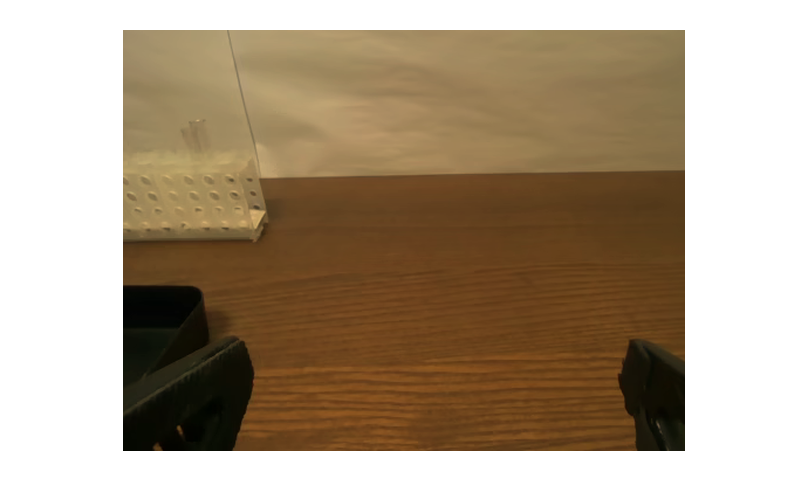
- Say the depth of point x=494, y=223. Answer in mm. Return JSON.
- {"answer_mm": 492}
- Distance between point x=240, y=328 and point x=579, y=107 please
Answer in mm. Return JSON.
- {"answer_mm": 544}
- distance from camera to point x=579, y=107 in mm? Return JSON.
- {"answer_mm": 566}
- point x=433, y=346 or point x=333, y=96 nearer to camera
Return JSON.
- {"answer": "point x=433, y=346"}
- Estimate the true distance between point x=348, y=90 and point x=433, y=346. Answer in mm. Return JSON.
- {"answer_mm": 404}
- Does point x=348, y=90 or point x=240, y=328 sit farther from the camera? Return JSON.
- {"answer": "point x=348, y=90"}
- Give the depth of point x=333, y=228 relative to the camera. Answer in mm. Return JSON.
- {"answer_mm": 495}
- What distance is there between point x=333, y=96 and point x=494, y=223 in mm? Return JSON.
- {"answer_mm": 299}
